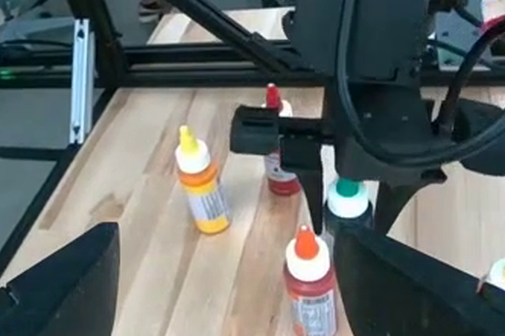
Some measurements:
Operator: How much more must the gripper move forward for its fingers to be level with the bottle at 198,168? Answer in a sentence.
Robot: The axial distance from the jaws to the bottle at 198,168 is 289 mm.
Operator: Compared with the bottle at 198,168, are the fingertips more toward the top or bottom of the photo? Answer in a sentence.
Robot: The fingertips are closer to the bottom edge than the bottle at 198,168.
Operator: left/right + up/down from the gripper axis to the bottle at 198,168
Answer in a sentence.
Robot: To center the bottle at 198,168 on the tool axis, the gripper moves 5 mm to the left and 93 mm down.
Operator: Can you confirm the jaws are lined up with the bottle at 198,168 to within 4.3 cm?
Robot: No
